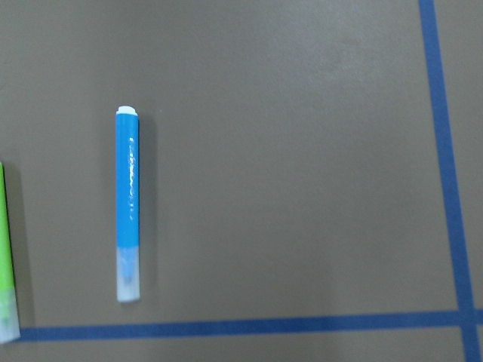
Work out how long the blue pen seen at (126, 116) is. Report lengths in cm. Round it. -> 13 cm.
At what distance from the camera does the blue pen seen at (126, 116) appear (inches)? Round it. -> 9 in.
